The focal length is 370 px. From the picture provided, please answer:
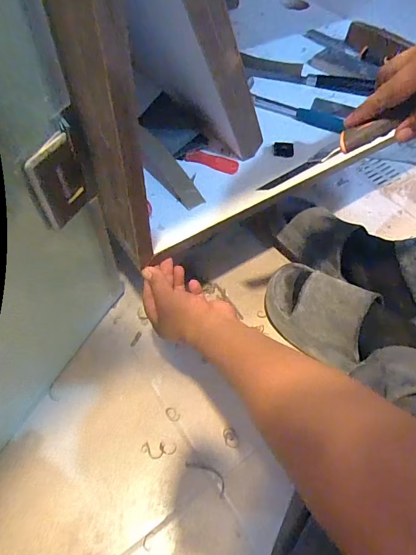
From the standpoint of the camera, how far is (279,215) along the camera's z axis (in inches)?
26.20

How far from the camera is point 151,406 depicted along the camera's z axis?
1.645ft

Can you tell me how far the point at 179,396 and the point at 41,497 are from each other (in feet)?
0.649

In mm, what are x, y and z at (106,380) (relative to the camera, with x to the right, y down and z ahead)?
(-145, 147, 524)

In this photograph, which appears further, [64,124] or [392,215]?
[392,215]

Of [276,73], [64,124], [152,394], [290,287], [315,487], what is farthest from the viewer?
[276,73]

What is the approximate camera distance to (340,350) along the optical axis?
507 mm

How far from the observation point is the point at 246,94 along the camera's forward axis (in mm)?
466

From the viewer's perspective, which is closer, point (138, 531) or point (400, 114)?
point (400, 114)

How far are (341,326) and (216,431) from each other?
0.219m

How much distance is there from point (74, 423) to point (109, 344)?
12.2cm

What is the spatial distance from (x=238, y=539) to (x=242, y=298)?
329 millimetres

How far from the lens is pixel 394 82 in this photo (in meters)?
0.331

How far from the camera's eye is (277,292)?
58.9 cm

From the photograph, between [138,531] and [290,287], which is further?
[290,287]

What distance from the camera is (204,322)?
0.385m

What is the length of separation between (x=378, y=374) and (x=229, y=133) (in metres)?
0.368

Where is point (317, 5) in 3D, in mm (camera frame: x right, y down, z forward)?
(278, -693, 935)

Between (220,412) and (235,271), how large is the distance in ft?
0.783

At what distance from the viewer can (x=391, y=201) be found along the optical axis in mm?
764

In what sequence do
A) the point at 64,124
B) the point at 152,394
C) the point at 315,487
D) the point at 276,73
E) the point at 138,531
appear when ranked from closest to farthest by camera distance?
the point at 315,487 < the point at 64,124 < the point at 138,531 < the point at 152,394 < the point at 276,73

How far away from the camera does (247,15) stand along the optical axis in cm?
88.8

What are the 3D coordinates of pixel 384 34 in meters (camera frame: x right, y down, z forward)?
(0.361, -0.495, 0.749)
